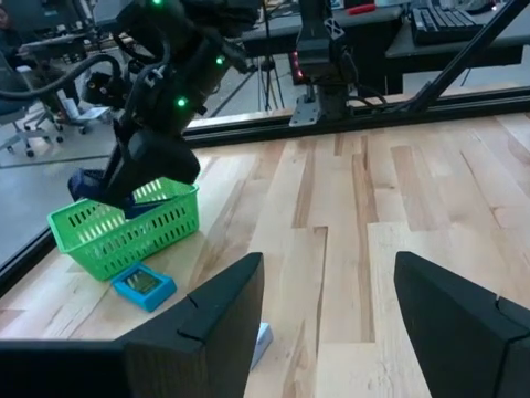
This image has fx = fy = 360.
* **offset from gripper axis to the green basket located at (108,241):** 20.8 cm left, 10.9 cm down
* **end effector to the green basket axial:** 23.5 cm
